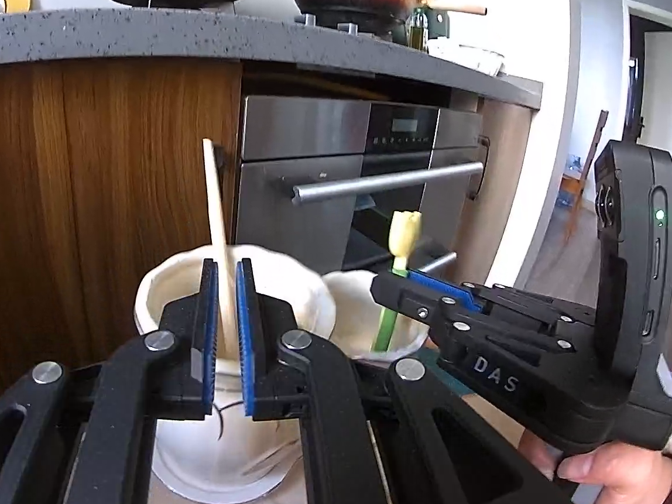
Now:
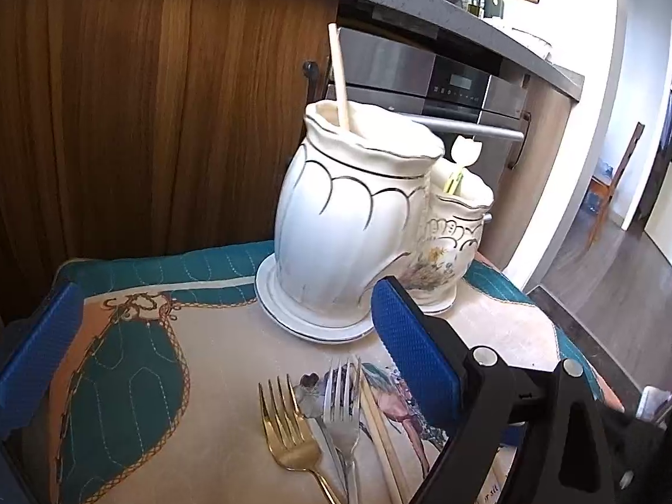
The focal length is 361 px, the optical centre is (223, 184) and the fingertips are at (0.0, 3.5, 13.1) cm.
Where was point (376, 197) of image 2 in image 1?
[223, 412]
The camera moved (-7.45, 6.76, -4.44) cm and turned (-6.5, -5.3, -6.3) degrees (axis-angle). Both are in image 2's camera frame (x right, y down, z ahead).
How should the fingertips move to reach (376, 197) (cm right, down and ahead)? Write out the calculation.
Same point in image 1: (223, 412)
Lens distortion: too large to triangulate
Estimated depth ≈ 17.3 cm
Right of the camera ≈ 7.8 cm
Down from the camera ≈ 0.7 cm
Offset = (right, down, depth) - fingertips = (7.8, 0.7, 17.3) - (0.0, 3.5, 13.1) = (7.8, -2.8, 4.2) cm
Would closing now pinch that exact spot? no
